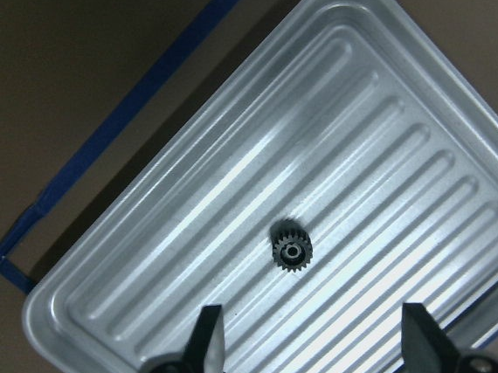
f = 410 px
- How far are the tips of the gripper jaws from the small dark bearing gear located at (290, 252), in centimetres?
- 6.5 cm
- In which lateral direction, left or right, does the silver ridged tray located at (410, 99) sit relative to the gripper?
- Right
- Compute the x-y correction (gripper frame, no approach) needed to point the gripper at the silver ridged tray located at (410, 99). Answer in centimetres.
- Right: 5.5 cm; up: 9.2 cm
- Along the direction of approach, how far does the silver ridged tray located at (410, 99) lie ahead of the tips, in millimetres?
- 63 mm
